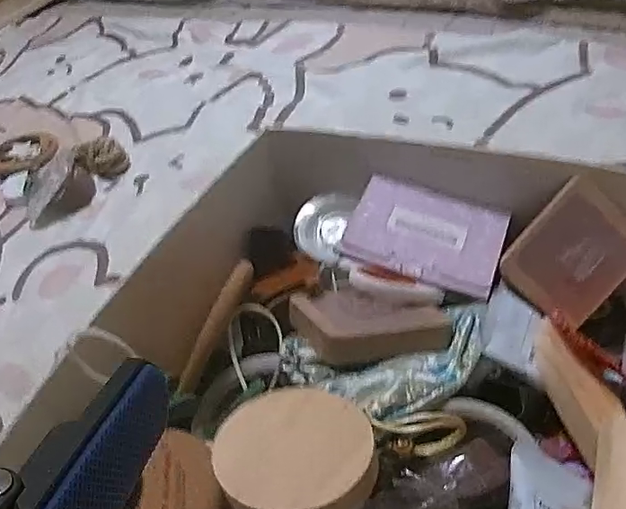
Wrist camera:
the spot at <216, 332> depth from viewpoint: 0.266 meters
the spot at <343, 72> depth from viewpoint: 0.645 meters
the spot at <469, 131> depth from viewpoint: 0.529 meters
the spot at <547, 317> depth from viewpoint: 0.276 meters
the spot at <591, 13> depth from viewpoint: 0.675 meters
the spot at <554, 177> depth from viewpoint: 0.305 meters
